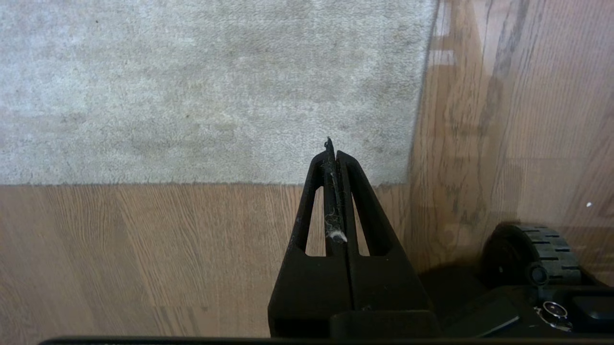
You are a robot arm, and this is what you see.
Prompt: I need to know which of the point at x=273, y=245 and the base wheel seen at x=532, y=259 is farther from the camera. Return JSON.
Response: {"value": "point at x=273, y=245"}

Prompt: How far is the point at x=476, y=153 to the point at x=192, y=256? (in cm) Roughly is fine. Return JSON.
Response: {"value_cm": 52}

Prompt: what is distance of the point at x=17, y=76 to the camera
(in cm) Roughly is fine. Return JSON.
Response: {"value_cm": 45}

Prompt: Which is farther away in this picture, the point at x=200, y=43 or the point at x=476, y=153? Return JSON.
Response: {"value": "point at x=476, y=153"}

Prompt: What's the distance to the point at x=328, y=102 from the camera position? (in cm) Roughly is fine. Return JSON.
Response: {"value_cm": 44}

